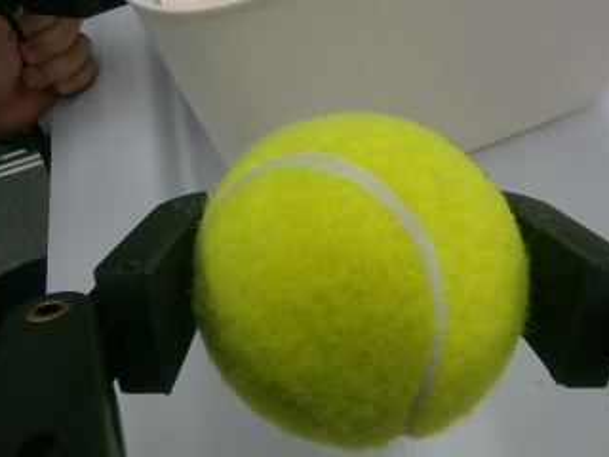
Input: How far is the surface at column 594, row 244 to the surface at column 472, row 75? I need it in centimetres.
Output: 13.7 cm.
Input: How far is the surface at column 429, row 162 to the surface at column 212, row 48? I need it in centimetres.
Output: 9.4 cm.
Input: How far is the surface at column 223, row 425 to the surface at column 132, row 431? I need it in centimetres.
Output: 4.8 cm.
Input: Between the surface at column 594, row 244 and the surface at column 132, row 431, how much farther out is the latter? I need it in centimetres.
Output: 13.6 cm.
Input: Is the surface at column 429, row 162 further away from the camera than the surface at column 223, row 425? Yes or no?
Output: No.
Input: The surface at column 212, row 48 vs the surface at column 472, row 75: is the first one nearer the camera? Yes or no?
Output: Yes.
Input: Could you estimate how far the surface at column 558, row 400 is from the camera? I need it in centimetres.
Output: 18.6 cm.
